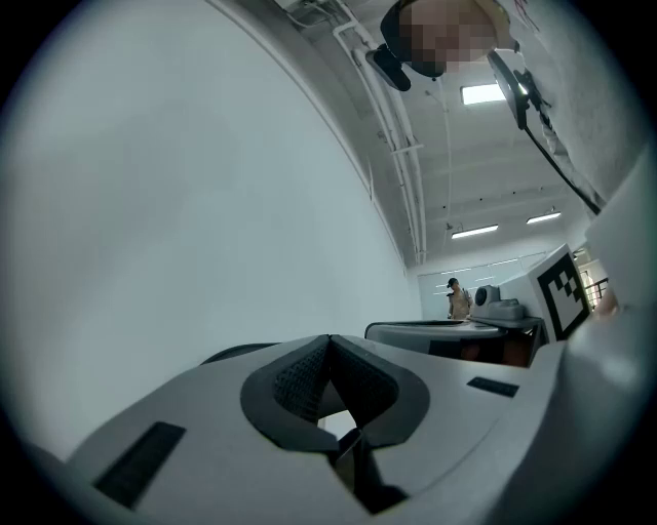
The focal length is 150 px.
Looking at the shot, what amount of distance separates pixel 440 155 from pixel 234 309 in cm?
341.1

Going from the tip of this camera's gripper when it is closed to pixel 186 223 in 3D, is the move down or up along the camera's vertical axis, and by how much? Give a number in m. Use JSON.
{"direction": "up", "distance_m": 0.113}

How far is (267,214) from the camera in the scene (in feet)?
1.102

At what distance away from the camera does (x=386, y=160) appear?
7.042 feet

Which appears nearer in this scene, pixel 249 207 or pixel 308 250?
pixel 249 207

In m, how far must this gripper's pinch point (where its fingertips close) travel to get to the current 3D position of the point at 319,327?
0.351

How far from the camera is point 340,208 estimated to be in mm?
707

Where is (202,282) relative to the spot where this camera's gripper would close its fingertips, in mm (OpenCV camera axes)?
(-200, -20, 92)

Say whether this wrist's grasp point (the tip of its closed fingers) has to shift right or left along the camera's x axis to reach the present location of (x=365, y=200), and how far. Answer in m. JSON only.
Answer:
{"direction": "right", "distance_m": 0.305}

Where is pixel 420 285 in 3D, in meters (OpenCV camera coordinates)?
(2.391, 0.627, 3.585)

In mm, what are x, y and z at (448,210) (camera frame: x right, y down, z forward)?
(2850, -1190, 3004)

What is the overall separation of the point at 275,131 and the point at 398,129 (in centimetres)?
151.8

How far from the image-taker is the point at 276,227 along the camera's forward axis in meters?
0.355

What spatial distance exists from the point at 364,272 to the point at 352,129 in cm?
194.9

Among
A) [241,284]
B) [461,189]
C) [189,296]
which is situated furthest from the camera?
[461,189]

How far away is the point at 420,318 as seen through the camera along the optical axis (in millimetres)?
3281

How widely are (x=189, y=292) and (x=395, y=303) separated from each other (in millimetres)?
1719

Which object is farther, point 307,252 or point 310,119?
point 310,119

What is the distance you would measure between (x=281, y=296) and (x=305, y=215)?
0.838 ft

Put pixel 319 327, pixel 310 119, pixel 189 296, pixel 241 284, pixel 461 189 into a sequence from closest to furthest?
pixel 189 296 < pixel 241 284 < pixel 319 327 < pixel 310 119 < pixel 461 189

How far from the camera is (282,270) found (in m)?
0.351

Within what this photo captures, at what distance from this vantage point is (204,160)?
21.3cm

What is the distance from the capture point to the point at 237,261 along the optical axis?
26.0 cm

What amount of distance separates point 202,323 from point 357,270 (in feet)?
2.190

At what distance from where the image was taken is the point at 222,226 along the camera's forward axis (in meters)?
0.242

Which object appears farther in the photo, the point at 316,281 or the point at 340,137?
the point at 340,137

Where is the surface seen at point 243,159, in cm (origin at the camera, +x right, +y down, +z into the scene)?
(-18.8, -23.2, 29.0)
